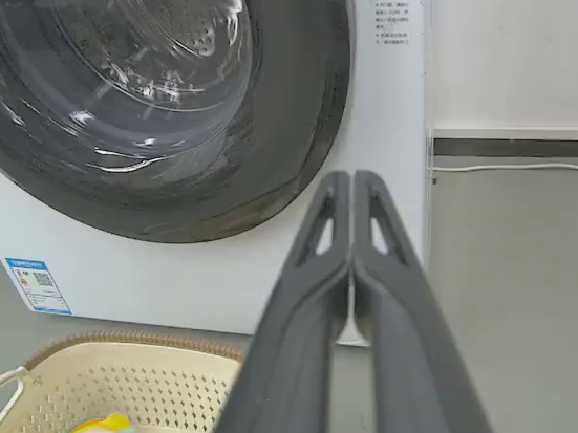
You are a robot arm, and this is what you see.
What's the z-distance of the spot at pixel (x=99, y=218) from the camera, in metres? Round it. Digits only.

0.62

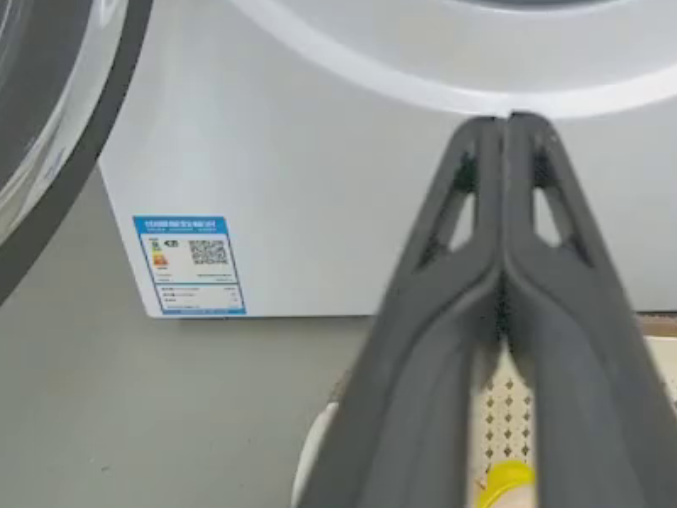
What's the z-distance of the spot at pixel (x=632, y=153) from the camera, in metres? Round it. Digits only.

0.56

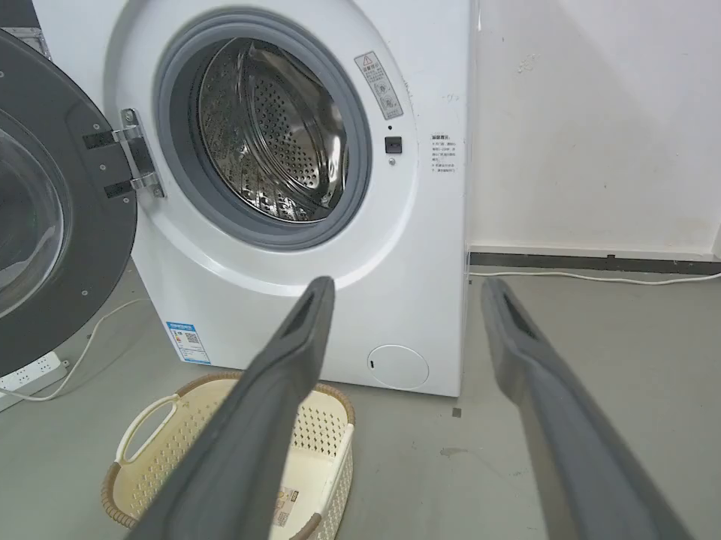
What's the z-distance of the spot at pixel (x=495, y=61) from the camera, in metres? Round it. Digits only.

0.82

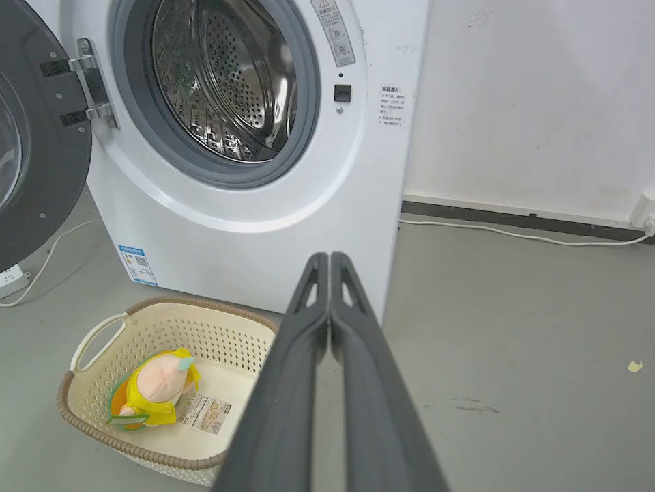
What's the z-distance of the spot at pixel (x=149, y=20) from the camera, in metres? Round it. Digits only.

0.50

